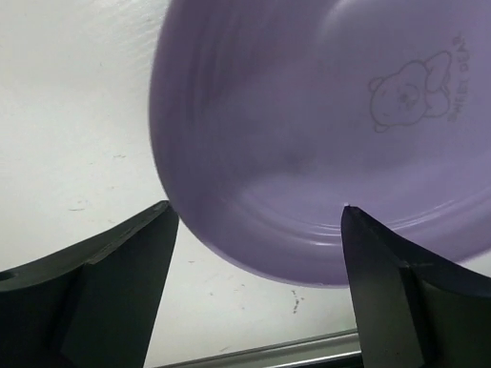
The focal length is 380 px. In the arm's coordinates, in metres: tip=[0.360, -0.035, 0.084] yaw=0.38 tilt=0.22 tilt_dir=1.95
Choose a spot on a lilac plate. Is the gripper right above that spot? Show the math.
Lilac plate: pixel (387, 75)
Going straight down, the gripper lands at: (258, 178)
Gap right in the picture ≈ 0.053 m
Gap up in the picture ≈ 0.041 m
Picture right, in the arm's axes = (cos(yaw), sin(yaw)) = (cos(0.38), sin(0.38)) = (0.929, 0.371)
Picture up, in the arm's axes = (-sin(yaw), cos(yaw)) = (-0.371, 0.929)
Move = gap right × picture right + gap up × picture up = 0.053 × (0.929, 0.371) + 0.041 × (-0.371, 0.929) = (0.034, 0.058) m
New position = tip + move = (0.360, -0.035) + (0.034, 0.058) = (0.394, 0.023) m
Length of the move = √(0.034² + 0.058²) = 0.067 m
Lined up (within 0.02 m)? 0.067 ≥ 0.02, so no
